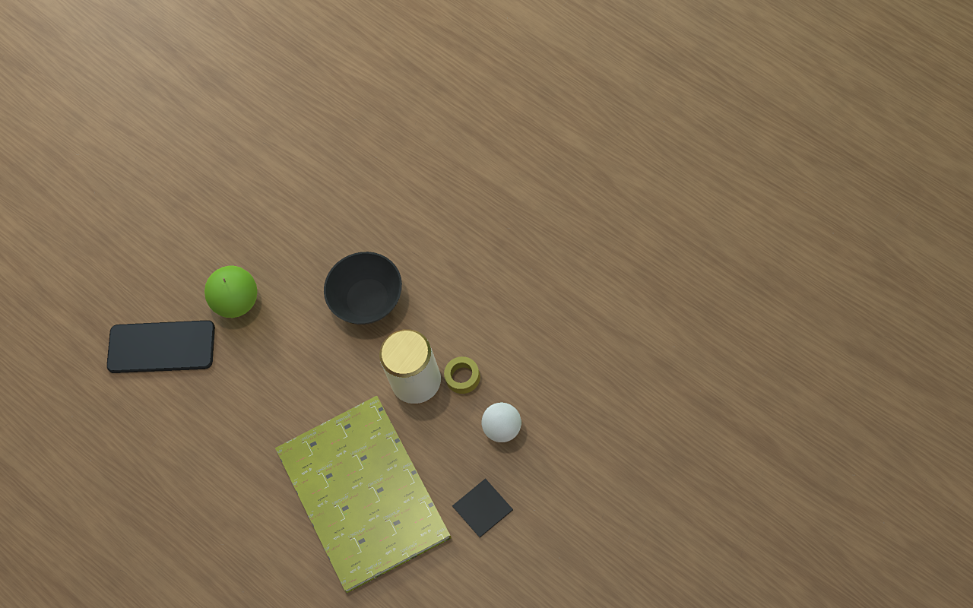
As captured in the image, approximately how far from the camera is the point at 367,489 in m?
2.628

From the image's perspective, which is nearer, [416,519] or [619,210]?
[416,519]

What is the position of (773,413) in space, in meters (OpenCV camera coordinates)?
(0.407, 0.156, 2.619)

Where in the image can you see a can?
(410, 366)

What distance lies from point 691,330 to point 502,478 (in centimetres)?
35.2

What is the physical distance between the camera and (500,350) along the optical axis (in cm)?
270.9

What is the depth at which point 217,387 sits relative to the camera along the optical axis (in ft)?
8.982

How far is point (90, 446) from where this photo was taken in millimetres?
2722

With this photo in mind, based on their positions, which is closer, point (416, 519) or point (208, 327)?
point (416, 519)

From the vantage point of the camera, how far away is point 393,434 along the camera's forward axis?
2659 mm

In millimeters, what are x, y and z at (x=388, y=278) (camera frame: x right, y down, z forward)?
(-147, -38, 2764)

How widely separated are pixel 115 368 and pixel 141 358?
0.040m

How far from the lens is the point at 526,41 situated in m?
2.926

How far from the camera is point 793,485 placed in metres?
2.572

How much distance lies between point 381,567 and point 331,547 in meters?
0.079

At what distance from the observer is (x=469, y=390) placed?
8.797 ft

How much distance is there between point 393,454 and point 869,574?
26.96 inches

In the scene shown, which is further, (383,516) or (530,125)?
(530,125)

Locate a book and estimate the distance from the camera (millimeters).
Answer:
(362, 494), 2626 millimeters
